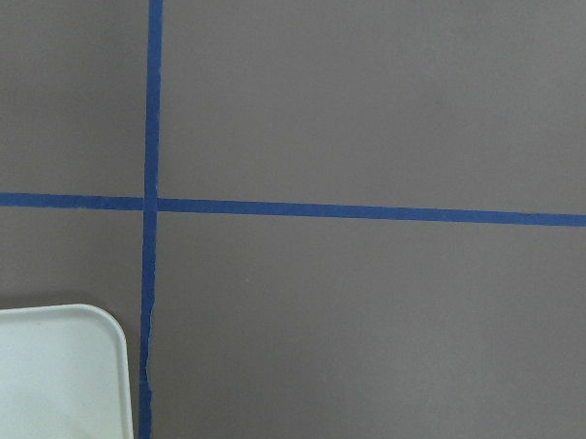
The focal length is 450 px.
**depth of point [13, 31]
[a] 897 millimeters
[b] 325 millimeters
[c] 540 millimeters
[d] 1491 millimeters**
b

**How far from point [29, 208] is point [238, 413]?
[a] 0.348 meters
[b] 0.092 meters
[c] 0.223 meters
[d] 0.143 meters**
c

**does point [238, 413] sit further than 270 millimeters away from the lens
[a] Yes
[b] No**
a

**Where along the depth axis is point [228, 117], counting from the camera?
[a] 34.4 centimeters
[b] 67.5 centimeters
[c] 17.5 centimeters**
a

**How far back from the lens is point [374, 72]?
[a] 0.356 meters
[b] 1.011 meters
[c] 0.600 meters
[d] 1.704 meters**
a

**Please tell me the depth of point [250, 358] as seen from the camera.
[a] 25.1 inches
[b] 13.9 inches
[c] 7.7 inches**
b

